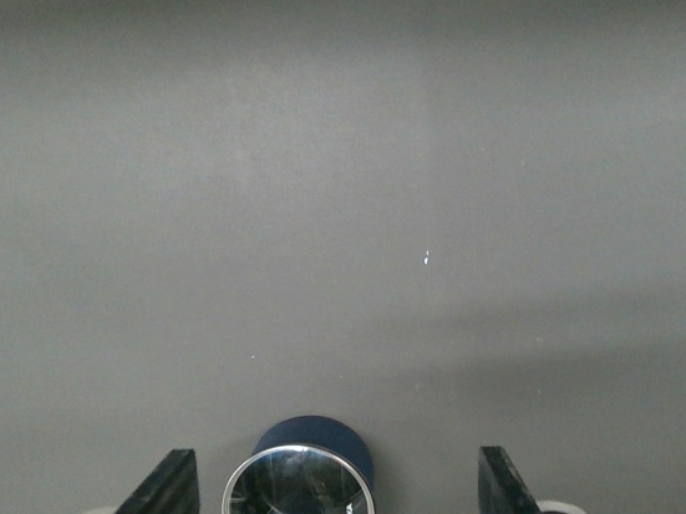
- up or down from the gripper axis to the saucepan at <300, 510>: down
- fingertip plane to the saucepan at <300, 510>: 35cm
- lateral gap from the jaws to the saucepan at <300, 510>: 7cm to the left
